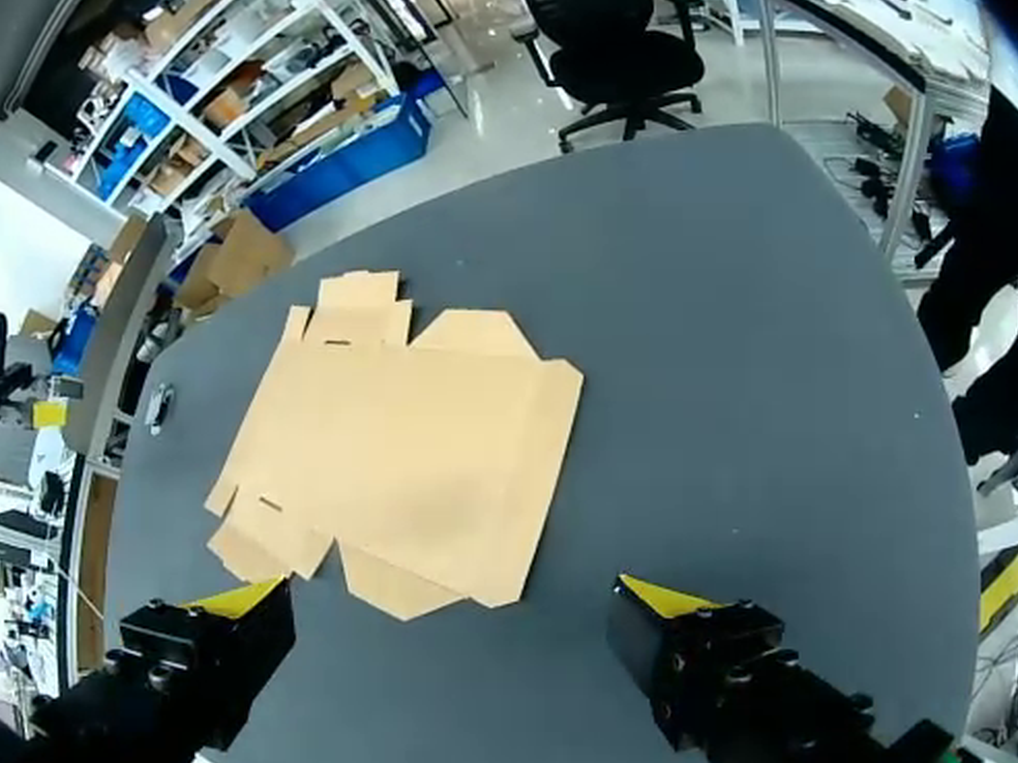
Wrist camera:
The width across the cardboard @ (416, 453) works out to 264 millimetres.
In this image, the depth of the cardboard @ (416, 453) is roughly 368 millimetres.
